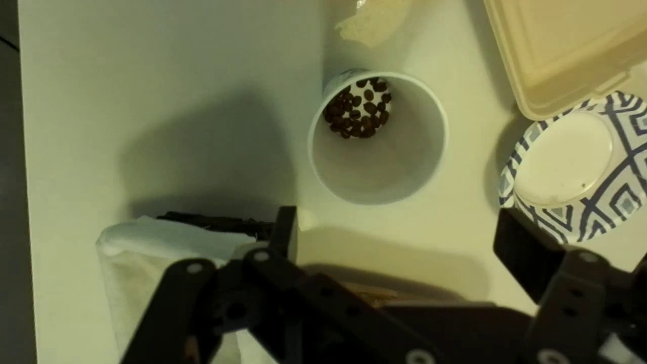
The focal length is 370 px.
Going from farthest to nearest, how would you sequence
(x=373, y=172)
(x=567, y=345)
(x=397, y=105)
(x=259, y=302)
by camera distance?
(x=397, y=105), (x=373, y=172), (x=259, y=302), (x=567, y=345)

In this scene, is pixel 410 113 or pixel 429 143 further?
pixel 410 113

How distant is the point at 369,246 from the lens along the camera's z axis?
0.398 meters

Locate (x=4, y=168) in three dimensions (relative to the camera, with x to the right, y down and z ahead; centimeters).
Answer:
(-73.8, -3.5, 85.3)

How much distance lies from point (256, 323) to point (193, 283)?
27 mm

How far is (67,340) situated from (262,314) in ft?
1.472

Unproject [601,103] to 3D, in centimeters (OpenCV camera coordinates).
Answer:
(23.1, -6.7, 31.2)

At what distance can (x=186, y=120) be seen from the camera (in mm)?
331

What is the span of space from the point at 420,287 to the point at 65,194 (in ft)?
1.250

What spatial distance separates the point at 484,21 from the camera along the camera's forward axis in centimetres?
30.7

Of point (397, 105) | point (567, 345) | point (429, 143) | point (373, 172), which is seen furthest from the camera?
point (397, 105)

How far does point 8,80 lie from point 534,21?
37.98 inches

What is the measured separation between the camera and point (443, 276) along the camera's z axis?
0.420 m

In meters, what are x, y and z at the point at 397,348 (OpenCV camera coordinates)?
(0.014, 0.032, 0.072)

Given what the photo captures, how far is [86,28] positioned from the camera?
0.295 metres

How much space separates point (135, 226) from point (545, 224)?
374 millimetres

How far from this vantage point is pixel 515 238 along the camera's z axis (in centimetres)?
14.5

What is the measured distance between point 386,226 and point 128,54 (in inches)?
11.19

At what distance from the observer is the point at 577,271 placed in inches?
4.25

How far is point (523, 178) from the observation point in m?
0.371

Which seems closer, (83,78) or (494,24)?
(494,24)

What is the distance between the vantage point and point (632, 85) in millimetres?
334

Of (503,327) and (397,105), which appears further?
(397,105)
